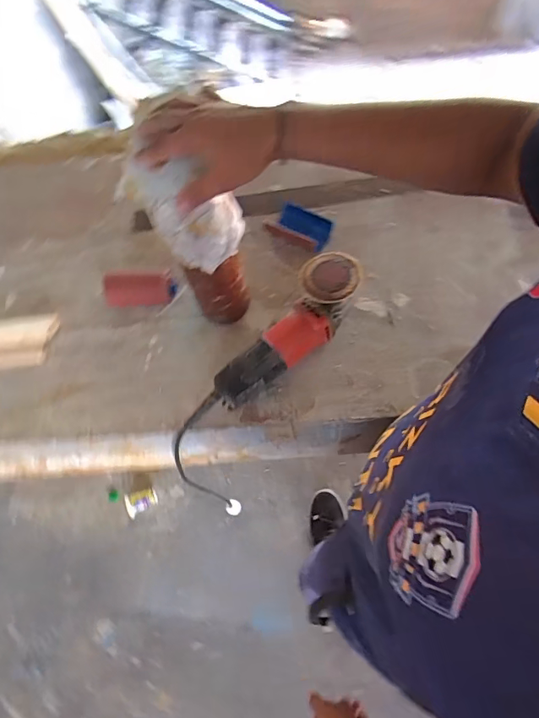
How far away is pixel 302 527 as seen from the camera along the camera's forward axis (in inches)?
54.50

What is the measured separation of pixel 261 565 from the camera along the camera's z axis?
1.358 m

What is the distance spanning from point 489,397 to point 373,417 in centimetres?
40.1

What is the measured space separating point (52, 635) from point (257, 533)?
0.608 metres

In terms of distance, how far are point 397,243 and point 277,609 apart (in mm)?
1033

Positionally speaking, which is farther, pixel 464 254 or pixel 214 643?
pixel 214 643

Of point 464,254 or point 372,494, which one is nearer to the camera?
point 372,494

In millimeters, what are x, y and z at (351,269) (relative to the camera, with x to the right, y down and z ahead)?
(114, -125, 667)

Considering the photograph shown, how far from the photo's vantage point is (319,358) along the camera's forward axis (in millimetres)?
727

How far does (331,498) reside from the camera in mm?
1336

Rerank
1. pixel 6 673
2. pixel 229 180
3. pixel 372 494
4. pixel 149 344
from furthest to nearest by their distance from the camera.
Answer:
pixel 6 673 → pixel 149 344 → pixel 229 180 → pixel 372 494

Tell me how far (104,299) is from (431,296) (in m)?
0.537

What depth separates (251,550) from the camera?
4.490 ft

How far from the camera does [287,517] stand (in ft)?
4.563

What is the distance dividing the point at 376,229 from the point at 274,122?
405 mm

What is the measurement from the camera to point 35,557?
140.7 cm

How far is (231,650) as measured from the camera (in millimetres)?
1264

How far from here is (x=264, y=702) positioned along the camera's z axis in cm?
120.5

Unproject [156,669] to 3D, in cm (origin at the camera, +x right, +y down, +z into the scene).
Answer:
(-29.1, 80.2, 124.1)

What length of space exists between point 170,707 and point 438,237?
1268mm

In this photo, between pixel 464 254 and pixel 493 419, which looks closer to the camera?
pixel 493 419

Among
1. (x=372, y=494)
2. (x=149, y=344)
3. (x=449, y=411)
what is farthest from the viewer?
(x=149, y=344)

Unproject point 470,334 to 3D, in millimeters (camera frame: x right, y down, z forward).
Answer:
(297, -37, 708)
